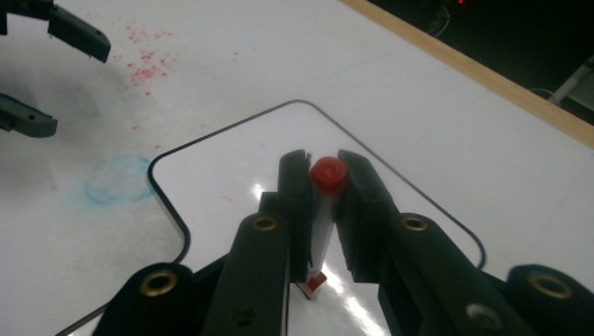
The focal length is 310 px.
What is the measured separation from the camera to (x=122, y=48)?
315mm

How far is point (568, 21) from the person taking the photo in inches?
48.75

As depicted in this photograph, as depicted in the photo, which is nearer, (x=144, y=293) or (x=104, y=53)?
(x=144, y=293)

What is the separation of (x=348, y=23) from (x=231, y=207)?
34.6 cm

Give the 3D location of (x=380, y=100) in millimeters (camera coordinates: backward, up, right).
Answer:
(-320, 71, 88)

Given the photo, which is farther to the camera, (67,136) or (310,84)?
(310,84)

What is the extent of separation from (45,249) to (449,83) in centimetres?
40.6

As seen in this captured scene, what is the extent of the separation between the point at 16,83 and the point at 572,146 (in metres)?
0.534

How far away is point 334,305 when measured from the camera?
0.173 metres

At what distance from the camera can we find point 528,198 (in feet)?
0.847

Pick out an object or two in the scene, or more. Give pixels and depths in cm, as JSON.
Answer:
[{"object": "marker", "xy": [328, 174], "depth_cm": 9.1}, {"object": "board", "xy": [230, 161], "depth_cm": 23.2}]

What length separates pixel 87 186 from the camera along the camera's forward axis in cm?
20.5

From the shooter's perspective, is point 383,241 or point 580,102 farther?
point 580,102

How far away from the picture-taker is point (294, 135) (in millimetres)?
262

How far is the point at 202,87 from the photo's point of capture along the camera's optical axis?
0.291 meters

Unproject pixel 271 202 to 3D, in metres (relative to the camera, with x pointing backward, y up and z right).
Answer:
(-0.085, -0.010, -0.007)

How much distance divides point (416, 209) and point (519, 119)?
0.208 meters

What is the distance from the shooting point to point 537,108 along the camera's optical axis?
0.385m
